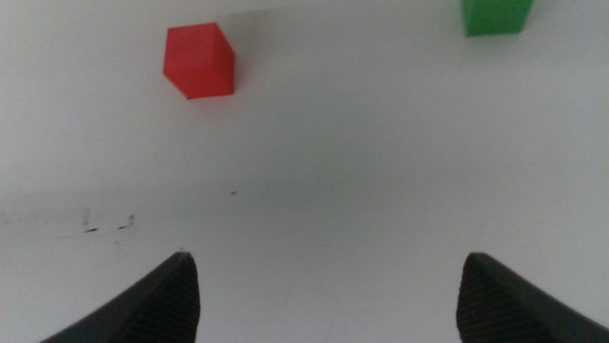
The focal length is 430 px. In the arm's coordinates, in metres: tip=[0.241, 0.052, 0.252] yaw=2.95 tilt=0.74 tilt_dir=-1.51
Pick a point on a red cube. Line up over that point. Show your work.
Red cube: pixel (200, 53)
Going straight down, the gripper lands at: (382, 318)
Gap right in the image ~ -0.147 m
Gap up in the image ~ 0.226 m
Image right, in the arm's axes = (cos(yaw), sin(yaw)) = (cos(2.95), sin(2.95)) = (-0.982, 0.190)
Image up, in the arm's axes = (-sin(yaw), cos(yaw)) = (-0.190, -0.982)
Move = gap right * image right + gap up * image up = -0.147 * (-0.982, 0.190) + 0.226 * (-0.190, -0.982) = (0.101, -0.250) m
New position = tip + move = (0.241, 0.052) + (0.101, -0.250) = (0.342, -0.198) m
Length of the move = sqrt(0.101**2 + (-0.250)**2) = 0.270 m
Already lined up (within 0.02 m)? 0.270 >= 0.02, so no
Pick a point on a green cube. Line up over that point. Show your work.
Green cube: pixel (493, 17)
Going straight down, the gripper lands at: (382, 318)
Gap right in the image ~ 0.112 m
Gap up in the image ~ 0.246 m
Image right, in the arm's axes = (cos(yaw), sin(yaw)) = (cos(2.95), sin(2.95)) = (-0.982, 0.190)
Image up, in the arm's axes = (-sin(yaw), cos(yaw)) = (-0.190, -0.982)
Move = gap right * image right + gap up * image up = 0.112 * (-0.982, 0.190) + 0.246 * (-0.190, -0.982) = (-0.157, -0.220) m
New position = tip + move = (0.241, 0.052) + (-0.157, -0.220) = (0.084, -0.168) m
Length of the move = sqrt((-0.157)**2 + (-0.220)**2) = 0.270 m
Already lined up (within 0.02 m)? 0.270 >= 0.02, so no
